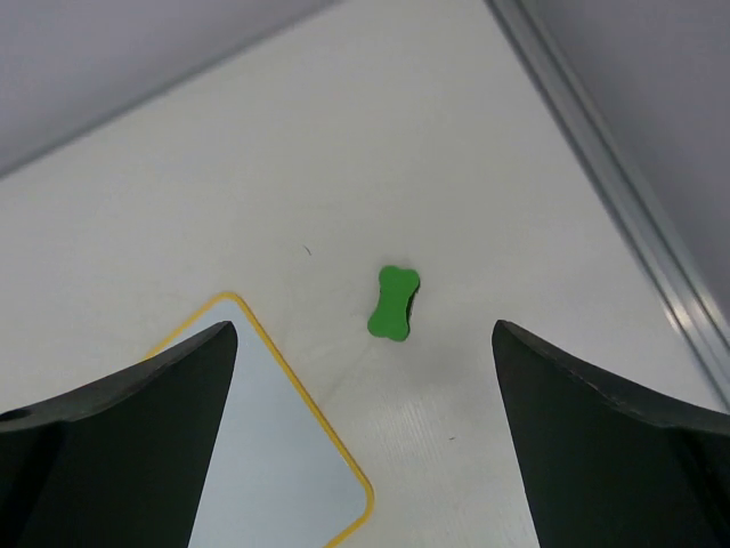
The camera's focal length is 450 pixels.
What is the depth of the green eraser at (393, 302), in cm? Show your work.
Actual span: about 7.1 cm
Opposite edges: (386, 337), (401, 268)
Span in pixels = sqrt((401 - 386)^2 + (337 - 268)^2) = 71 px
Distance from the camera = focal length * actual span / span in pixels = 450 * 7.1 / 71 = 45.0 cm
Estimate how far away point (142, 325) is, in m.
0.517
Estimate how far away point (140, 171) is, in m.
0.569
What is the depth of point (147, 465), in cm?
9.1
